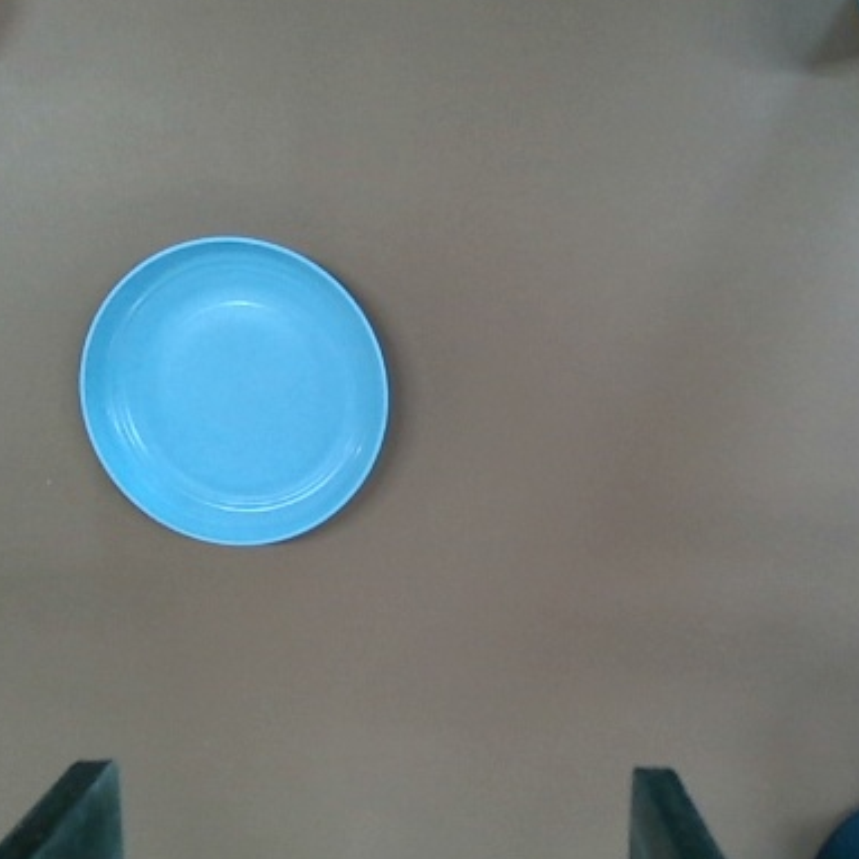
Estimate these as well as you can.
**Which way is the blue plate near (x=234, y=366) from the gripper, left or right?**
left

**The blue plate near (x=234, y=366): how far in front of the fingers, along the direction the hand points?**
16.7 in

